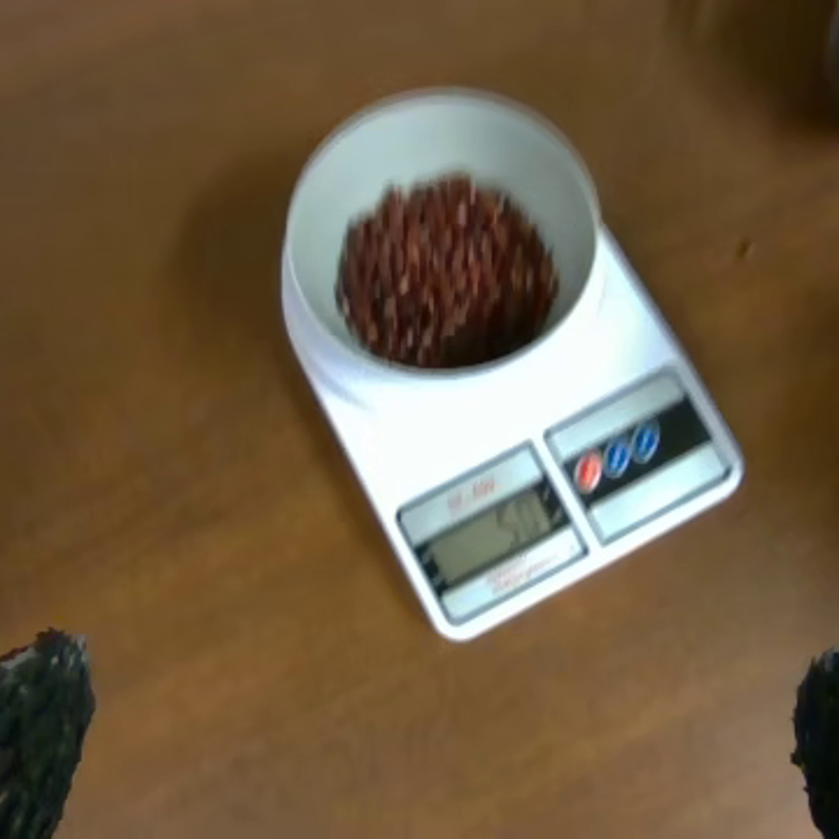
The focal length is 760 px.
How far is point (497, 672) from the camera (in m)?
0.332
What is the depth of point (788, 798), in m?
0.318
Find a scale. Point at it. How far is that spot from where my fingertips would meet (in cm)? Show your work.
Where the fingertips would meet: at (450, 689), depth ≈ 9.5 cm
Scale: at (537, 457), depth ≈ 33.3 cm
Forward = object depth - fingertip depth = 33.3 - 9.5 = 23.8 cm
Right of the fingertips ≈ 3.6 cm
Down from the fingertips ≈ -1.8 cm
Distance = √(forward² + right² + down²) = √(23.8² + 3.6² + (-1.8)²) = 24.1 cm
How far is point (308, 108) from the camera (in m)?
0.406
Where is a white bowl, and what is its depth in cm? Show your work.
Location: (427, 136)
Edges: (286, 239), (596, 230)
Size in the image = √((596 - 286)² + (239 - 230)²) = 310 px
True size ≈ 12.1 cm
Depth = focal length · true size / size in the image = 760 · 12.1 / 310 = 29.7 cm
